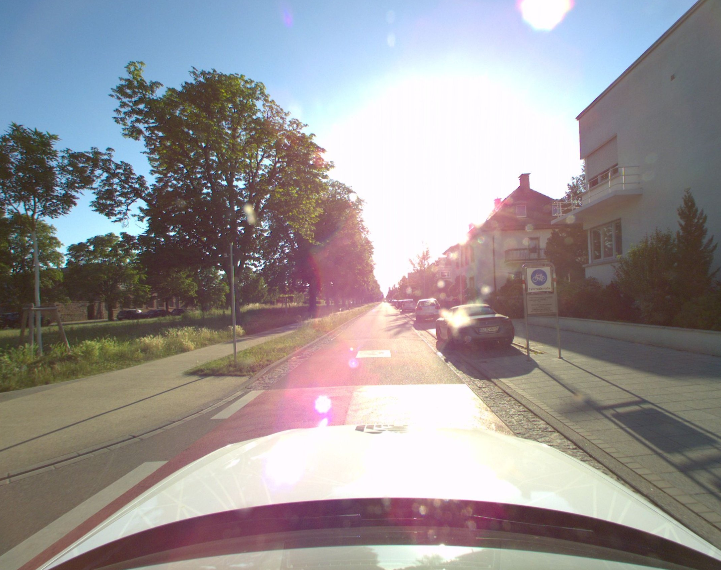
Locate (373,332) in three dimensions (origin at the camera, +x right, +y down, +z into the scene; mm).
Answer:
(668, 2259, 15314)

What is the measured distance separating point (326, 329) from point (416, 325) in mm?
5572

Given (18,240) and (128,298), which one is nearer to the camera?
(18,240)

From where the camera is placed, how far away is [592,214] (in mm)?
14187

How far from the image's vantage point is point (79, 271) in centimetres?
4089

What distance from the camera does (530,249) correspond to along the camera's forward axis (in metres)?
29.0

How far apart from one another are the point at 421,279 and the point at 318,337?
45.0m

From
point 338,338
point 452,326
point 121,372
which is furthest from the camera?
point 338,338

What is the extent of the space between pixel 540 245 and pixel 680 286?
23.2m

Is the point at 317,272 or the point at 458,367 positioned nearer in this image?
the point at 458,367

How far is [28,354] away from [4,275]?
32.1 m

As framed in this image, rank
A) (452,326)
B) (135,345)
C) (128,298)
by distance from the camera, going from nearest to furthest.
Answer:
(452,326) → (135,345) → (128,298)

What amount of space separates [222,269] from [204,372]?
1245 centimetres

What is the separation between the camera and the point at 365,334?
49.1 ft

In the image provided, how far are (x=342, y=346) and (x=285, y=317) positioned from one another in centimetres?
1599

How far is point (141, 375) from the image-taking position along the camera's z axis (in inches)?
286

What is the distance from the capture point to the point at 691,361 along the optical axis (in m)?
5.65

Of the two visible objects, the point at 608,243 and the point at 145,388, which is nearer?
the point at 145,388

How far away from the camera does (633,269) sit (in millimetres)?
9670

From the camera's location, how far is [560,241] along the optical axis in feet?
69.4

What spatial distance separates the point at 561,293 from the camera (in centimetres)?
1410

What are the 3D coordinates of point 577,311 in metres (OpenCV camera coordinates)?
(9.04, 1.10, 13.01)

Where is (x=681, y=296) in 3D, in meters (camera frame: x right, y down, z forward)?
(8.66, 0.31, 8.28)
